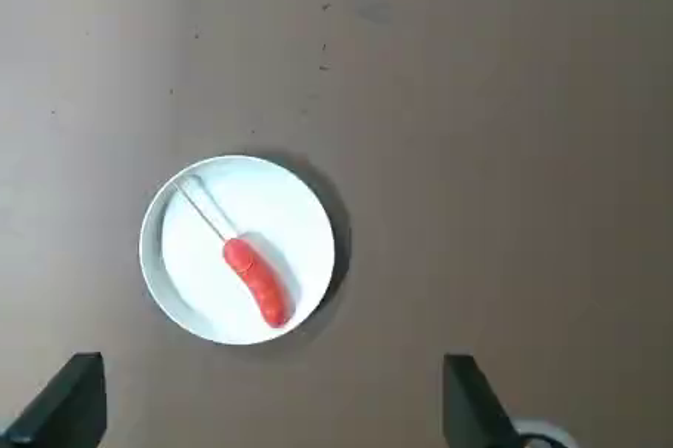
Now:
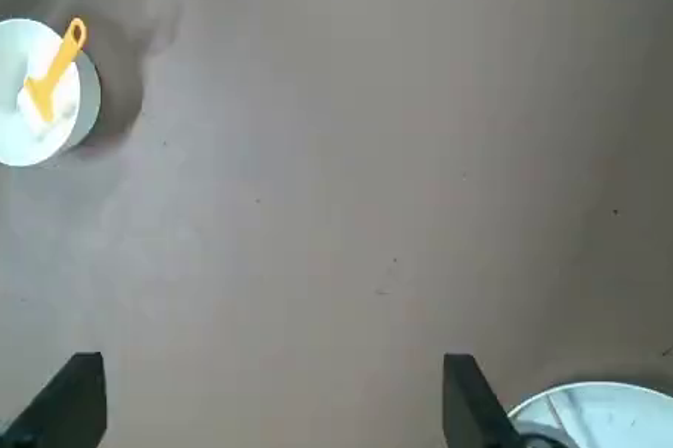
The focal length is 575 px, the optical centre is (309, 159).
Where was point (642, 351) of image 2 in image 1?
[237, 134]
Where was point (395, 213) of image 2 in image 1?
[44, 75]
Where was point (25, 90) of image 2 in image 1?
out of view
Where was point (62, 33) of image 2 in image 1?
out of view
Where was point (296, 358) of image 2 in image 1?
out of view
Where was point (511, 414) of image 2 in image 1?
[160, 205]
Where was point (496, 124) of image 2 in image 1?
out of view
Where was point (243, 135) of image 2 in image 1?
out of view
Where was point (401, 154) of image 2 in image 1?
[37, 27]
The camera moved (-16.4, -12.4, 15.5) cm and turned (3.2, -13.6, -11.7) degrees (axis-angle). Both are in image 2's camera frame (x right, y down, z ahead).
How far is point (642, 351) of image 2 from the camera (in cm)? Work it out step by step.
In image 1: (237, 134)
Lens distortion: small
Without the rotation = (237, 134) rotated by (-3.2, 13.6, 11.7) degrees = (377, 166)
Disparity in x = 377 - 642 = -265 px
Pixels from centre = 377 - 309 = 68 px
Depth = (focal length × move right - pixels from centre × move ahead) / disparity = (575 × (-16.4) - 68 × 15.5) / (-265) = (-9430 - 1054) / (-265) = -10484 / (-265) = 39.6 cm
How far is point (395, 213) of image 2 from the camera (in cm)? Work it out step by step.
In image 1: (44, 75)
Lens distortion: small
Without the rotation = (44, 75) rotated by (-3.2, 13.6, 11.7) degrees = (213, 78)
Disparity in x = 213 - 395 = -182 px
Pixels from centre = 213 - 309 = -96 px
Depth = (focal length × move right - pixels from centre × move ahead) / disparity = (575 × (-16.4) - (-96) × 15.5) / (-182) = (-9430 - (-1488)) / (-182) = -7942 / (-182) = 43.6 cm
